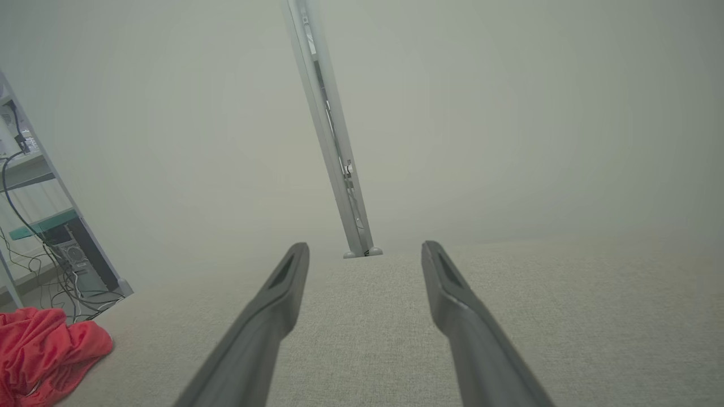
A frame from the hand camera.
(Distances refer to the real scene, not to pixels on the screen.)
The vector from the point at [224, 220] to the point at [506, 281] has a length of 791 mm.
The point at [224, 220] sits 852 mm from the camera.
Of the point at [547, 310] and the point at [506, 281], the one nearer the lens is the point at [547, 310].
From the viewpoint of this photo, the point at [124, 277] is 1048 mm away.
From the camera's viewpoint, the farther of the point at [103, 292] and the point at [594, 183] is the point at [103, 292].
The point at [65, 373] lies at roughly 338 mm from the camera.
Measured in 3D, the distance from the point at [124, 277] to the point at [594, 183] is 1521 mm.
